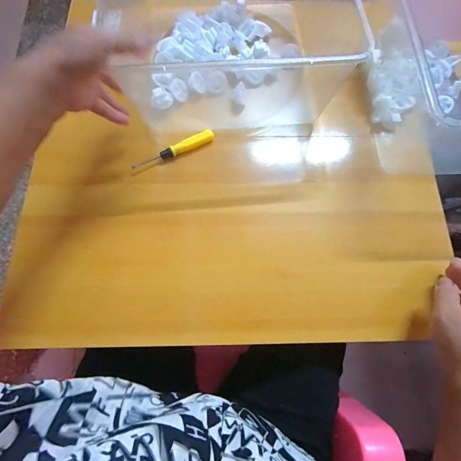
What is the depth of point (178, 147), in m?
0.41
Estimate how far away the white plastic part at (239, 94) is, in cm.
43.7
